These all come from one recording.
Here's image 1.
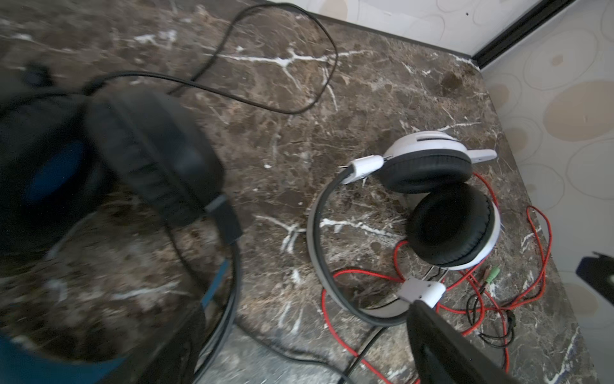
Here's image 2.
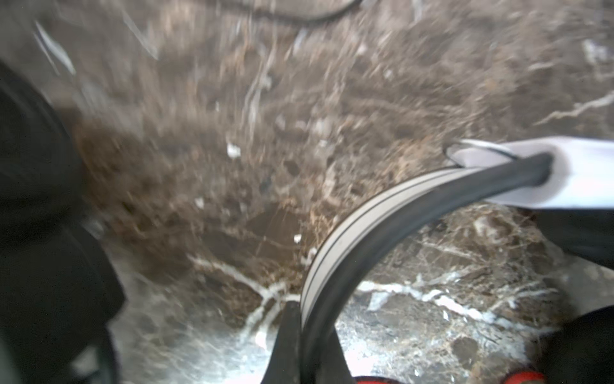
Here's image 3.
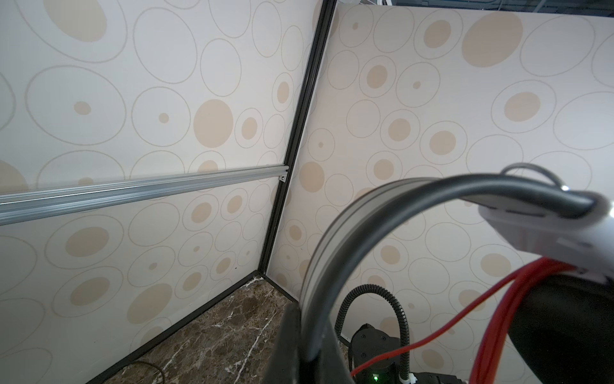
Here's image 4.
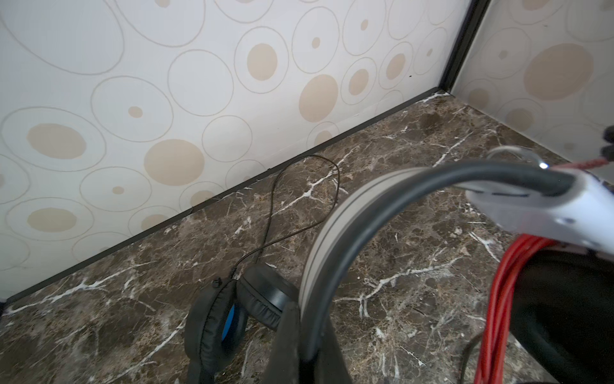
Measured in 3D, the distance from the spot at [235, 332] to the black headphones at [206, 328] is 7.0 cm.
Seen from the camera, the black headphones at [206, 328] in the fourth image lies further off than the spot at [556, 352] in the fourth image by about 14.0 cm.
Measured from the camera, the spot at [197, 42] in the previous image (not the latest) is 40.3 cm away.
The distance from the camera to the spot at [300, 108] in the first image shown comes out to 29.2 cm.
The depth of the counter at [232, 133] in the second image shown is 11.8 cm.
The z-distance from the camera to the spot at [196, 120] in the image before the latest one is 46.1 cm.
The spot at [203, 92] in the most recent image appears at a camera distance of 37.3 cm.
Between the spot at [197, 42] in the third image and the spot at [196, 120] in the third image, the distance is 13.6 cm.
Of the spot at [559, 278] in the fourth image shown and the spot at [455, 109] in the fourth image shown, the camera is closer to the spot at [559, 278] in the fourth image shown.
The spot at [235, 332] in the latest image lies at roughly 31.7 cm from the camera.
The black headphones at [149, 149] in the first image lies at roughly 12.8 cm from the camera.
